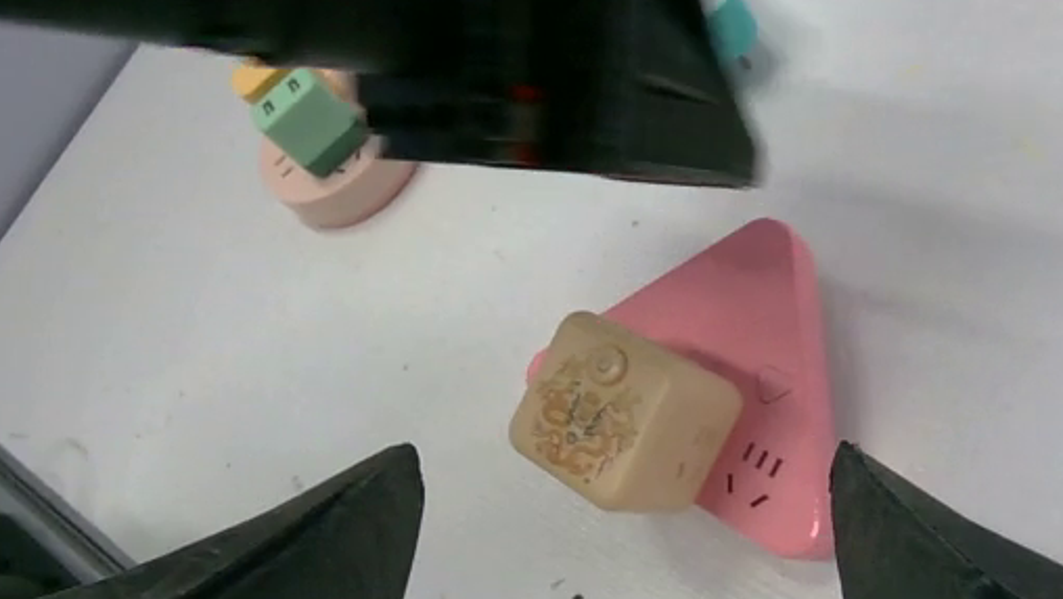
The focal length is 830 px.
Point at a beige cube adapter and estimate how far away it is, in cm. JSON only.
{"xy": [622, 417], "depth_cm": 27.4}
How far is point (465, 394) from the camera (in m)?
0.414
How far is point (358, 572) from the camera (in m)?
0.120
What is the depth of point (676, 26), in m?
0.221
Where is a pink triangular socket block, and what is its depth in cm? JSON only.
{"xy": [739, 308], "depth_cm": 33.1}
